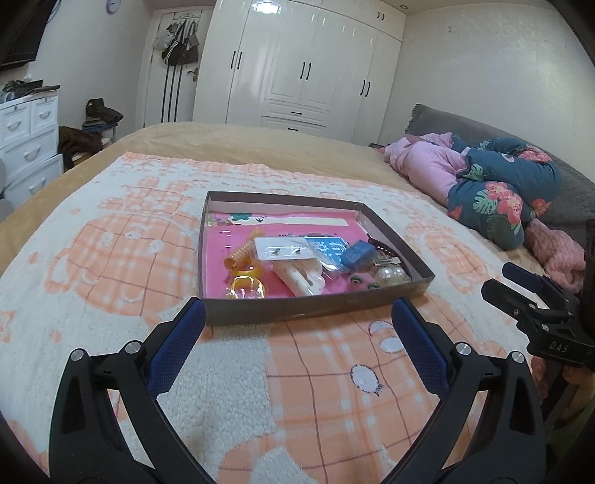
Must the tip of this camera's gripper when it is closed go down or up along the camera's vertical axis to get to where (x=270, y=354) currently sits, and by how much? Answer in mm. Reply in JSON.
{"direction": "down", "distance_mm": 68}

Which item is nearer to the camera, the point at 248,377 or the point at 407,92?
the point at 248,377

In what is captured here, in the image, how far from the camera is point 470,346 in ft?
0.20

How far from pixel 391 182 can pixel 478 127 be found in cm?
129.2

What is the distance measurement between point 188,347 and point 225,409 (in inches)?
3.52

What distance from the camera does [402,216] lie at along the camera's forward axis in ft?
1.70

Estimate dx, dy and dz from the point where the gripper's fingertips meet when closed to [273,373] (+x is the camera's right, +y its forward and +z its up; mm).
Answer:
(-19, 34, -77)

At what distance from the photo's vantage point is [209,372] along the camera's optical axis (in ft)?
0.50

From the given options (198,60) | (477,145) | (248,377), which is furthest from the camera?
(198,60)

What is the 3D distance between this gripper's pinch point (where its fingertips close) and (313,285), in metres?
0.11

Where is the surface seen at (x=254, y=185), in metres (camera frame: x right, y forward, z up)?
(-0.095, 0.493, 0.114)

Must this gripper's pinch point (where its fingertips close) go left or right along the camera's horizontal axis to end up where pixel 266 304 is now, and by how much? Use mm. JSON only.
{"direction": "left", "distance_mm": 27}

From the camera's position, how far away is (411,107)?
2.13 m

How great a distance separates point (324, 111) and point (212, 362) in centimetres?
283.0

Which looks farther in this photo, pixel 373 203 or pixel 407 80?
pixel 407 80

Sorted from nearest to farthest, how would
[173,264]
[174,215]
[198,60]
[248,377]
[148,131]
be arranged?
[248,377], [173,264], [174,215], [148,131], [198,60]

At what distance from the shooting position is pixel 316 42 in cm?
192.2

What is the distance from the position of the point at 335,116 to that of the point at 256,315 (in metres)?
2.83

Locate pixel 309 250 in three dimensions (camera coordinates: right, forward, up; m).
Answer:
(0.013, 0.258, -0.015)

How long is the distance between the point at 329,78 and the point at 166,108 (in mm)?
2162

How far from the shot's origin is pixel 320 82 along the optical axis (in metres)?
2.23

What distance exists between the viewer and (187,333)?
0.09m

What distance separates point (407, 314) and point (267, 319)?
14.9cm

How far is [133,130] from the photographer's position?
7.646ft

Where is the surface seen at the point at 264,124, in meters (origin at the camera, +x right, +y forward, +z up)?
(-0.377, 2.404, 1.294)

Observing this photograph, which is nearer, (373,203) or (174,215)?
(174,215)

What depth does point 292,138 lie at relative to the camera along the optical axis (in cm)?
128.1
